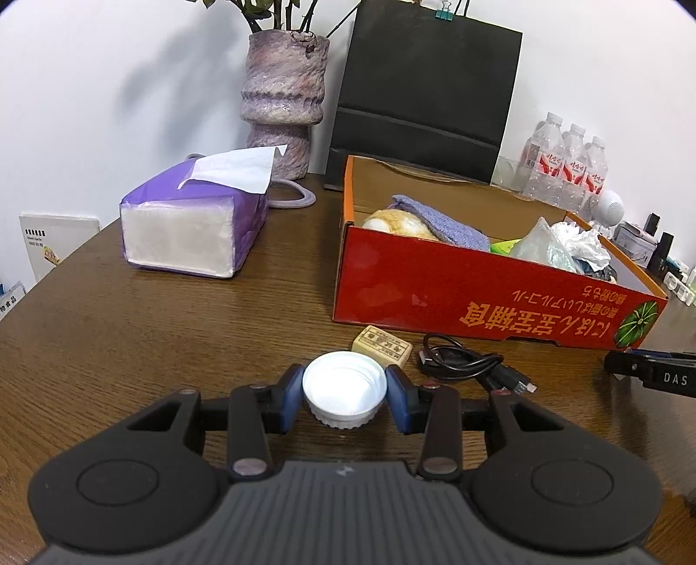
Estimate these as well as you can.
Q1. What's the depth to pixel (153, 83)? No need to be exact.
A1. Roughly 48 cm.

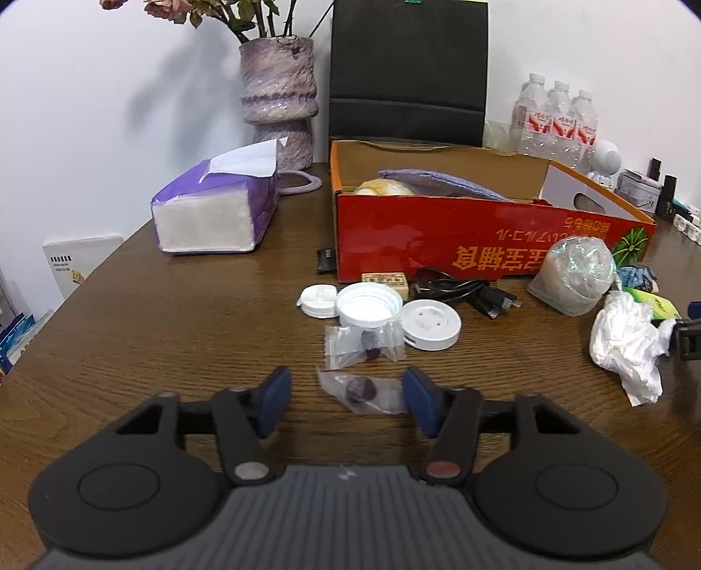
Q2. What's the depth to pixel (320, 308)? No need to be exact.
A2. Roughly 21 cm.

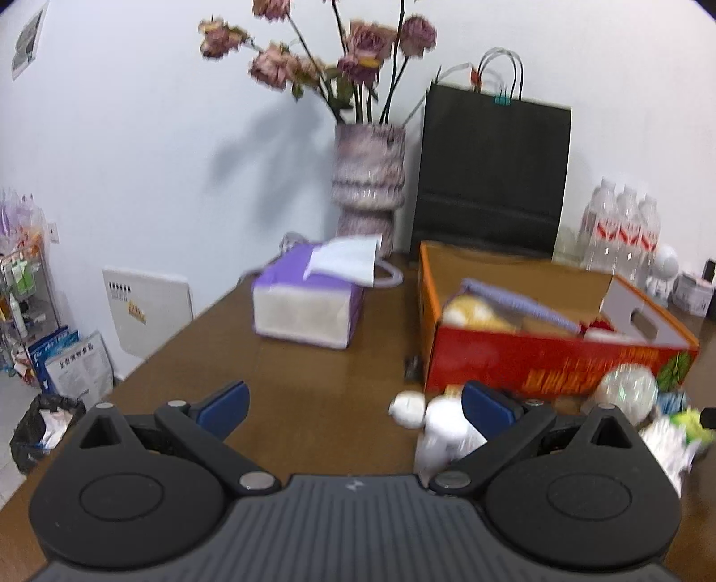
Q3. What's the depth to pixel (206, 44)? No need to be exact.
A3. Roughly 38 cm.

